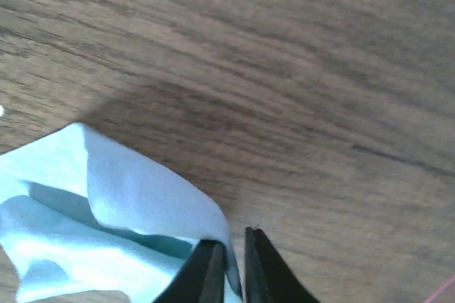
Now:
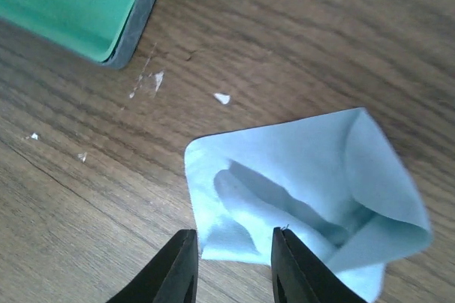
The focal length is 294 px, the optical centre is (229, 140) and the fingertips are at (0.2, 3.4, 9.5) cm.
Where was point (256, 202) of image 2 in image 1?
[54, 228]
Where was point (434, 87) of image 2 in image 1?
[226, 45]
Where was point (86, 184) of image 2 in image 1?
out of view
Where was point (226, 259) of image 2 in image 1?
[50, 296]
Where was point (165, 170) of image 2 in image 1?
out of view
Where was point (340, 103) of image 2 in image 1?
[130, 85]
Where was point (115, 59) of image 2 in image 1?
out of view
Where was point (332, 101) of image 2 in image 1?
[120, 86]
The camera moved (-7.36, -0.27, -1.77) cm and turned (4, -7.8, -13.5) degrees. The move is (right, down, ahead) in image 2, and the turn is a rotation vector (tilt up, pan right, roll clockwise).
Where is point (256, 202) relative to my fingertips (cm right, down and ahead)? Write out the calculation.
Match in image 1: (54, 228)
Lens distortion: small
Corrected for the turn = (54, 228) rotated by (-4, 7.8, 13.5) degrees = (85, 207)
Disparity in x = 85 - 256 = -171 px
Pixels from centre = 85 - 229 = -144 px
Depth = (focal length · move right - pixels from centre · move ahead) / disparity = (294 · (-7.36) - (-144) · (-1.77)) / (-171) = (-2163.84 - 254.88) / (-171) = -2418.72 / (-171) = 14.1 cm
Right of the camera = (x - centre x) · depth / focal length = (256 - 229) · 14.1 / 294 = 1.3 cm
Down from the camera = (y - centre y) · depth / focal length = (202 - 140) · 14.1 / 294 = 3.0 cm
Offset = (right, down, depth) - fingertips = (1.3, 3.0, 14.1) - (0.2, 3.4, 9.5) = (1.1, -0.4, 4.6) cm
Would the fingertips close on that exact spot? no
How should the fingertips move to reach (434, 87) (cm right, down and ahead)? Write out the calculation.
Match in image 1: (226, 45)
Lens distortion: small
Corrected for the turn = (226, 45) rotated by (-4, 7.8, 13.5) degrees = (285, 73)
Disparity in x = 285 - 434 = -149 px
Pixels from centre = 285 - 229 = 56 px
Depth = (focal length · move right - pixels from centre · move ahead) / disparity = (294 · (-7.36) - 56 · (-1.77)) / (-149) = (-2163.84 - (-99.12)) / (-149) = -2064.72 / (-149) = 13.9 cm
Right of the camera ≈ 9.9 cm
Down from the camera ≈ -2.5 cm
Offset = (right, down, depth) - fingertips = (9.9, -2.5, 13.9) - (0.2, 3.4, 9.5) = (9.7, -5.9, 4.4) cm
Would the fingertips close on that exact spot? no
